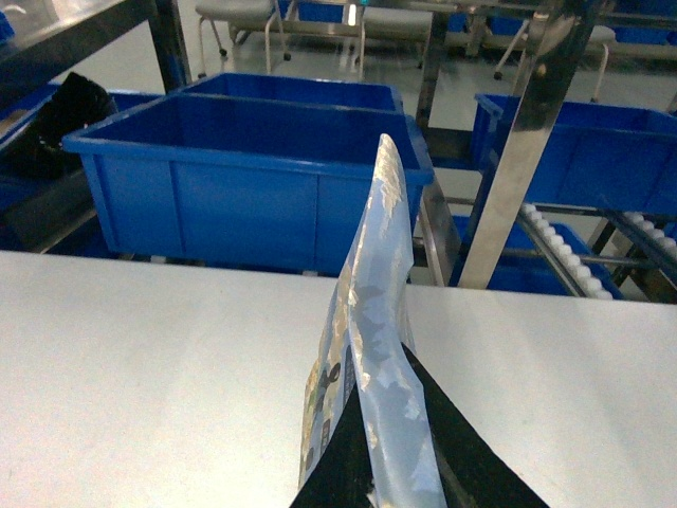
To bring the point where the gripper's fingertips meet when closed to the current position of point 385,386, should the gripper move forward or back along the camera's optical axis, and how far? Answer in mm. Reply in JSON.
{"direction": "back", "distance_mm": 26}

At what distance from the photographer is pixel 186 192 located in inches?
21.97

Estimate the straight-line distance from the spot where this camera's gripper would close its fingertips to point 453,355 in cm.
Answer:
38.7

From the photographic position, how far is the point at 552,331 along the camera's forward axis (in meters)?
0.494

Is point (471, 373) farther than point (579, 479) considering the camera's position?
Yes

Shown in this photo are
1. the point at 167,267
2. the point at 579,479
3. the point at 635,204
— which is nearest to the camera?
the point at 579,479

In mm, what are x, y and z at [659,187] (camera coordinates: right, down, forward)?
(649, -153, 891)

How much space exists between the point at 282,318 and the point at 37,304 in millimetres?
279

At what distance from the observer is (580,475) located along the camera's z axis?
37.7 cm

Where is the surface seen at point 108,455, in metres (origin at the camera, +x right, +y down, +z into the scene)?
(-0.207, 0.168, 0.363)

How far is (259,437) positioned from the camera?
384mm

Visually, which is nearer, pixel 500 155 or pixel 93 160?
pixel 500 155

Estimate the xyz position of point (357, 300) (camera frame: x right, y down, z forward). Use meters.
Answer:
(0.001, 0.008, 0.086)

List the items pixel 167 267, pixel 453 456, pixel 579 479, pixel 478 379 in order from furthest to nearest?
pixel 167 267
pixel 478 379
pixel 579 479
pixel 453 456

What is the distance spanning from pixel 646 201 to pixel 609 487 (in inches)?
29.56

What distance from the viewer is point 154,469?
14.08 inches

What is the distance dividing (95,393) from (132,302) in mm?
117

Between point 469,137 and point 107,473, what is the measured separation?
3.634 feet

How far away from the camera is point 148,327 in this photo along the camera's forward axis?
0.467m

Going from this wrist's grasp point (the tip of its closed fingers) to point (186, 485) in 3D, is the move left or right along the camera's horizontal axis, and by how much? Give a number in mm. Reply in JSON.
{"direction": "left", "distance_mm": 144}

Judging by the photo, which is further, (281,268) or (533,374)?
(281,268)

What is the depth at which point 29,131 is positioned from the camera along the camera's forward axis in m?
0.960

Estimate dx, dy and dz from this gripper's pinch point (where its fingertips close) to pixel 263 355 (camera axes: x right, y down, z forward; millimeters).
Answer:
(-99, 77, 350)

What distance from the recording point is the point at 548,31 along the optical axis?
1.106 ft

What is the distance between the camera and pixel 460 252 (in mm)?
535

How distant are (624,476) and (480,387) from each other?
0.460ft

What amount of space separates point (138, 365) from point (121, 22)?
801mm
